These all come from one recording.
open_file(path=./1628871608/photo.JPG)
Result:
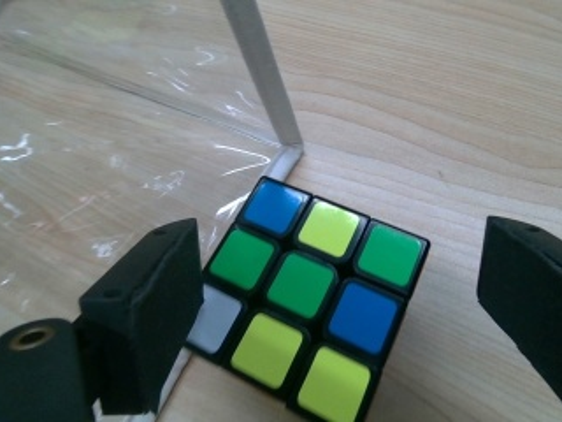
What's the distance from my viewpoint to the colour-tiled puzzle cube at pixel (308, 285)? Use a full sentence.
The colour-tiled puzzle cube at pixel (308, 285) sits 0.121 m from the camera.
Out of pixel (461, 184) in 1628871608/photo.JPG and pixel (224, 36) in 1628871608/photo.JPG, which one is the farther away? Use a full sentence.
From the camera's viewpoint, the farther of pixel (461, 184) in 1628871608/photo.JPG and pixel (224, 36) in 1628871608/photo.JPG is pixel (224, 36) in 1628871608/photo.JPG.
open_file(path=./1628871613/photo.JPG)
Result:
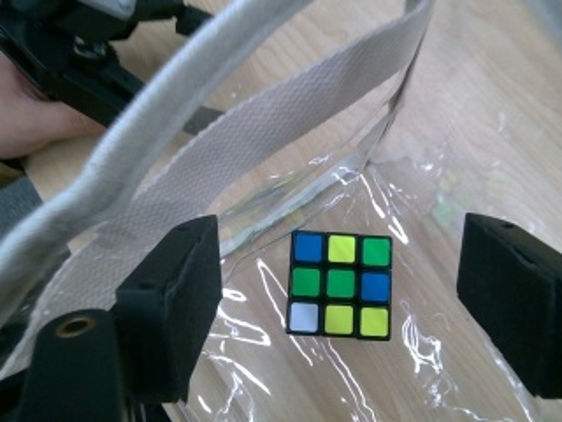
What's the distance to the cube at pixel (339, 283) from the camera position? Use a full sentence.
The camera's distance to the cube at pixel (339, 283) comes out to 0.204 m.
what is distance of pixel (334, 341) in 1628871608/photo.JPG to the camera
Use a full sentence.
Pixel (334, 341) in 1628871608/photo.JPG appears at a camera distance of 0.113 m.
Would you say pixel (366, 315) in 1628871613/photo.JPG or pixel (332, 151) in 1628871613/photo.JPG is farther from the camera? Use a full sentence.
Of pixel (366, 315) in 1628871613/photo.JPG and pixel (332, 151) in 1628871613/photo.JPG, the one with the larger depth is pixel (332, 151) in 1628871613/photo.JPG.
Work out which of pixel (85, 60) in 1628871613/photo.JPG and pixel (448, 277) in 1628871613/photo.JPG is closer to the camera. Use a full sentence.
From the camera's viewpoint, the closer of pixel (85, 60) in 1628871613/photo.JPG and pixel (448, 277) in 1628871613/photo.JPG is pixel (85, 60) in 1628871613/photo.JPG.
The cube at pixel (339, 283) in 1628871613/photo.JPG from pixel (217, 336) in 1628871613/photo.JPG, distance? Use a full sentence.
In the real scene, the cube at pixel (339, 283) in 1628871613/photo.JPG and pixel (217, 336) in 1628871613/photo.JPG are separated by 0.105 m, point to point.
